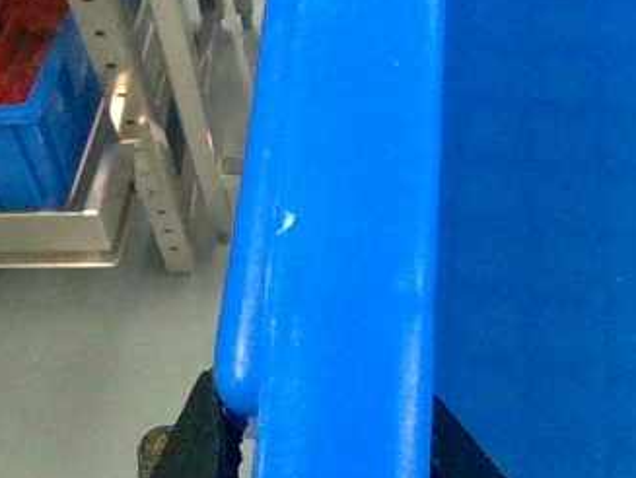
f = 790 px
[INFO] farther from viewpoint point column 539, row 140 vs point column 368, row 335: point column 539, row 140
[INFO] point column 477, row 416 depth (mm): 241
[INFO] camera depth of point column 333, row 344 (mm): 68
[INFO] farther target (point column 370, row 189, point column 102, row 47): point column 102, row 47
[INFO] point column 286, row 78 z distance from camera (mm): 76
